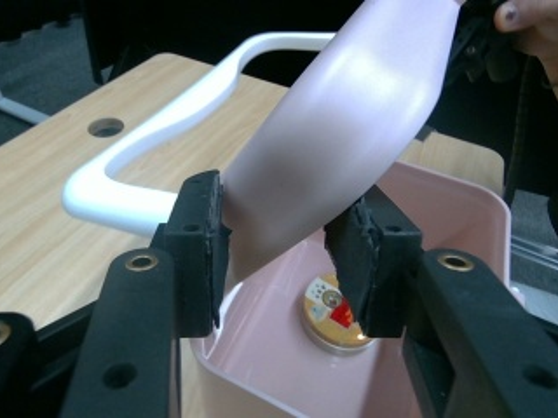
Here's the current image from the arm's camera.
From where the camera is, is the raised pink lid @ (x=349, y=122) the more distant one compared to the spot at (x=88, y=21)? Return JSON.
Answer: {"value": false}
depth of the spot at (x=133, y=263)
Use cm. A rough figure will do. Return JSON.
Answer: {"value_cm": 7}
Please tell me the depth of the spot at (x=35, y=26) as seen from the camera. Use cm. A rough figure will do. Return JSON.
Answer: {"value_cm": 200}
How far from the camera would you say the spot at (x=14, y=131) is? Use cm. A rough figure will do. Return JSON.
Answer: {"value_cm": 147}
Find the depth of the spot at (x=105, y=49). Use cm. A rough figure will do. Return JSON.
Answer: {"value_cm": 139}
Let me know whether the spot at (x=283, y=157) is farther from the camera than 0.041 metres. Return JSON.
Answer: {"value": true}
